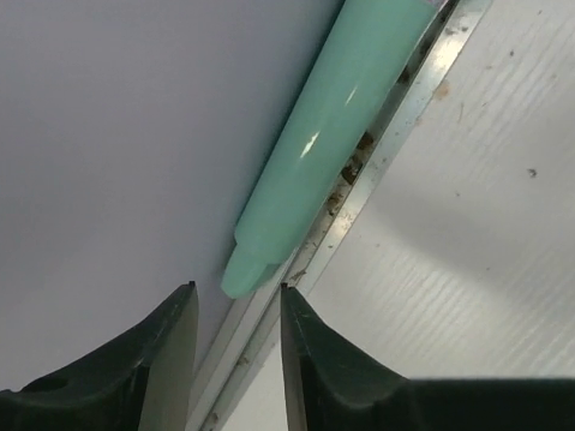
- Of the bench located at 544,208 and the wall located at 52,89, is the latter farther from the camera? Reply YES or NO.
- NO
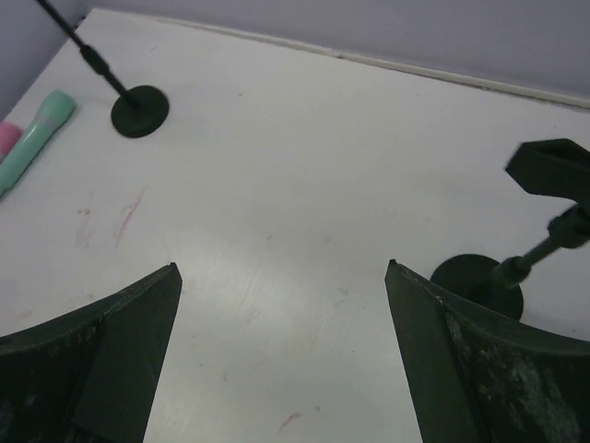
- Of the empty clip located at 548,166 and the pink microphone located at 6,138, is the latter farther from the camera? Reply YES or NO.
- YES
